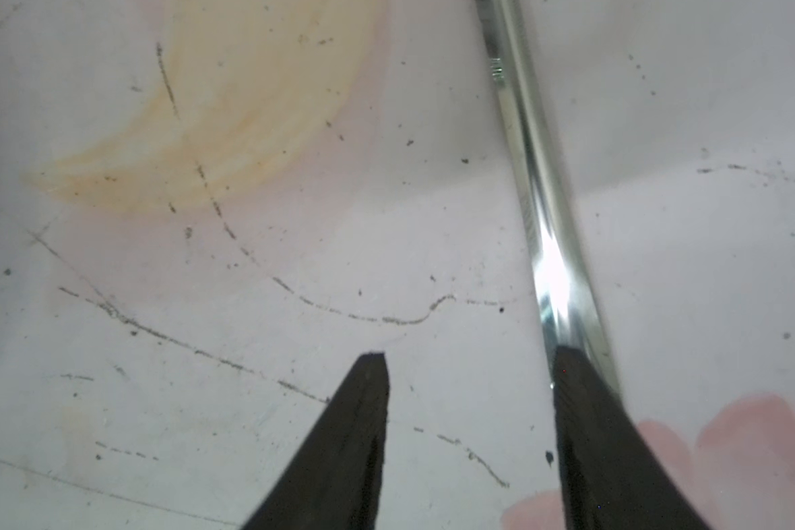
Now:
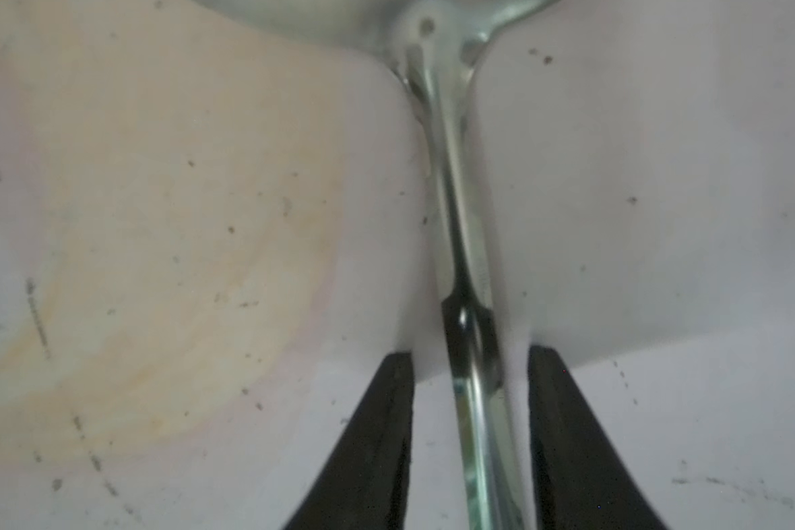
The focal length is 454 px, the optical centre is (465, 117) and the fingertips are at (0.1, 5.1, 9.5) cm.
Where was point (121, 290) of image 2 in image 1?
[227, 43]
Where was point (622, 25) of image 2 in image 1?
out of view
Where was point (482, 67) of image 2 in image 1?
out of view
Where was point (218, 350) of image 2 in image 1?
[304, 87]
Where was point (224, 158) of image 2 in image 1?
out of view
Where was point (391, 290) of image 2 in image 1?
[437, 12]
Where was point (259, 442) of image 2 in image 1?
[343, 171]
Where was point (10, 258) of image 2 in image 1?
[143, 26]
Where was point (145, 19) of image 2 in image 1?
out of view
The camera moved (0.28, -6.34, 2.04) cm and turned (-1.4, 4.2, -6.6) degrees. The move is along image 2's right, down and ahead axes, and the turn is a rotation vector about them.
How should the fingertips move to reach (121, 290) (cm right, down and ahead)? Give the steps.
Match in image 1: (227, 43)
Lens distortion: small
With the camera's turn undone = (227, 43) rotated by (1.4, -4.2, 6.6) degrees = (193, -2)
Parallax in y = -2 − 290 = -292 px
Pixels from centre = -2 − 117 = -119 px
Depth = (focal length × move down − pixels from centre × move ahead) ÷ parallax = (454 × (-6.34) − (-119) × 2.04) ÷ (-292) = (-2878.36 − (-242.76)) ÷ (-292) = -2635.6 ÷ (-292) = 9.0 cm
Right of the camera ≈ -6.9 cm
Down from the camera ≈ 3.2 cm
Offset = (right, down, depth) − fingertips = (-6.9, 3.2, 9.0) − (0.1, 5.1, 9.5) = (-7.0, -1.9, -0.5) cm
Would the fingertips close on that exact spot? no
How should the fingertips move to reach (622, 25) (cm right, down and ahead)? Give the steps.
Match in image 1: out of view, so can't triangulate
Depth by eye ≈ 8.3 cm
Right of the camera = (x − centre x) × depth ÷ focal length = (622 − 465) × 8.3 ÷ 454 = 2.9 cm
Down from the camera = (y − centre y) × depth ÷ focal length = (25 − 117) × 8.3 ÷ 454 = -1.7 cm
Offset = (right, down, depth) − fingertips = (2.9, -1.7, 8.3) − (0.1, 5.1, 9.5) = (2.8, -6.8, -1.2) cm
Would the fingertips close on that exact spot? no
